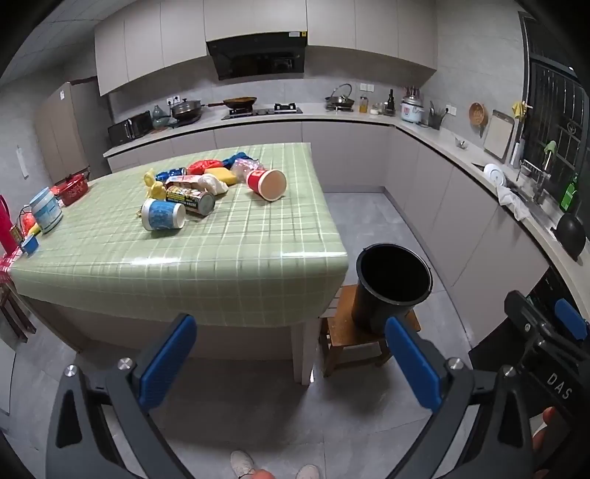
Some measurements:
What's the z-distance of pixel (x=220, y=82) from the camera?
roughly 72.1 inches

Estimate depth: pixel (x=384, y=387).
roughly 36.2 inches

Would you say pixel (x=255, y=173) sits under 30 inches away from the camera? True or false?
true

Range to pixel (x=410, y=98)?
roughly 63.2 inches

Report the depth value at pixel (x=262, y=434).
roughly 31.0 inches

